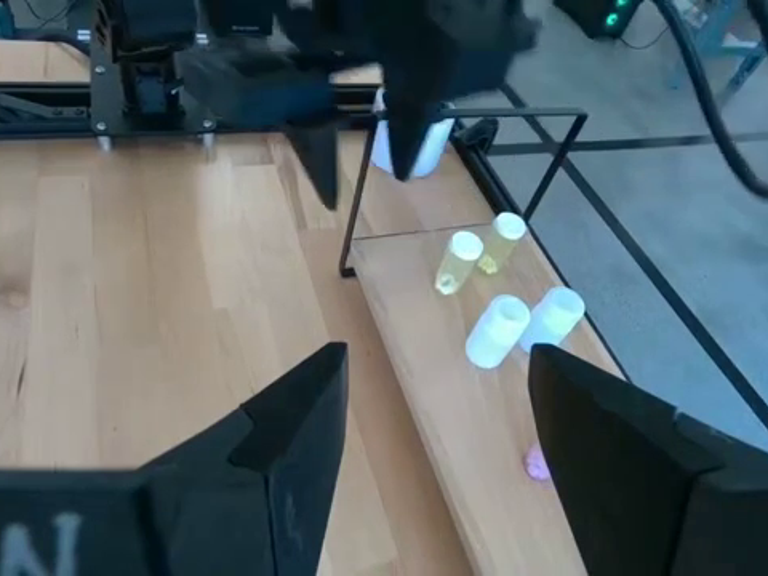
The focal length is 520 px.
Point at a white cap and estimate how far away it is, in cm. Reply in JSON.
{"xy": [464, 242], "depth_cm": 42.9}
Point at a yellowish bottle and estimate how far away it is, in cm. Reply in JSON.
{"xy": [508, 232], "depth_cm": 45.5}
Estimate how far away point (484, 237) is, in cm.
52.6
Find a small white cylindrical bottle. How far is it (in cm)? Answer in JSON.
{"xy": [504, 320], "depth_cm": 38.9}
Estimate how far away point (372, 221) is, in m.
0.574
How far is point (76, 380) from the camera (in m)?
0.394
